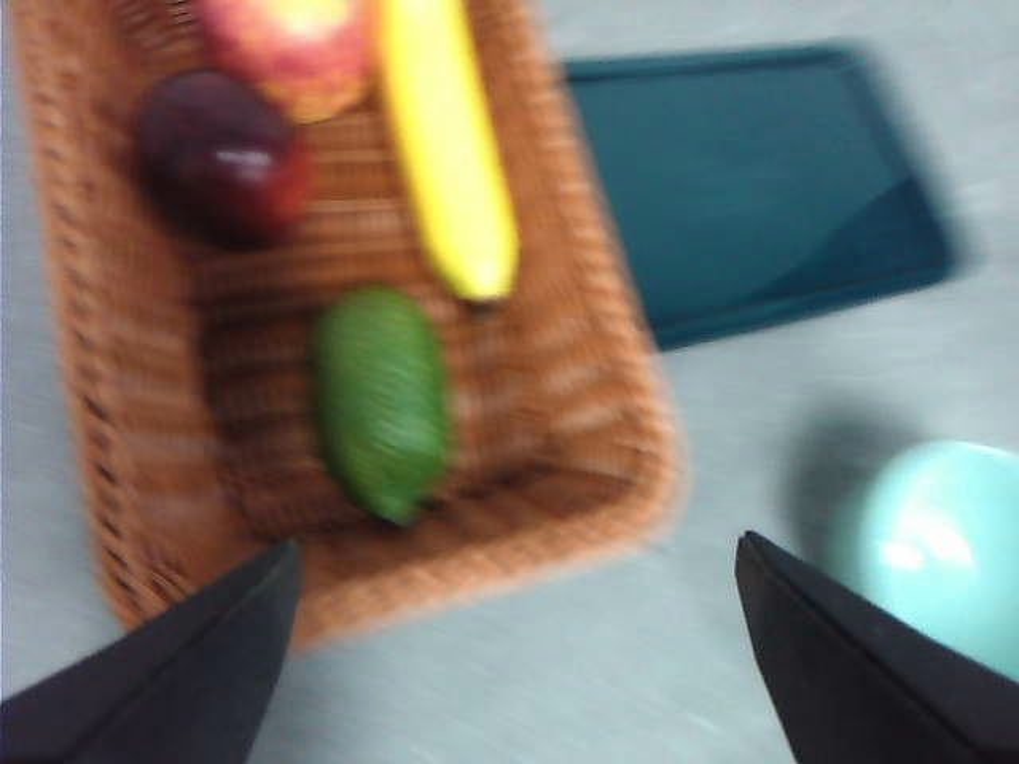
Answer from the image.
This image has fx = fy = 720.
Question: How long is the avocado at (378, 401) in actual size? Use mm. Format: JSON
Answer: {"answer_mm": 88}

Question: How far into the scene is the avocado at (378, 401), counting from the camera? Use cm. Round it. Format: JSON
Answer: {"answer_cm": 25}

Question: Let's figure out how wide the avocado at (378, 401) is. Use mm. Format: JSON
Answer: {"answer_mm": 48}

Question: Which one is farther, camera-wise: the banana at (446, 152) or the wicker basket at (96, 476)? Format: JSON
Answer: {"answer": "banana"}

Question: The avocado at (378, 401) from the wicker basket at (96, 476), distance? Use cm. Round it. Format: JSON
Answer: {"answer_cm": 9}

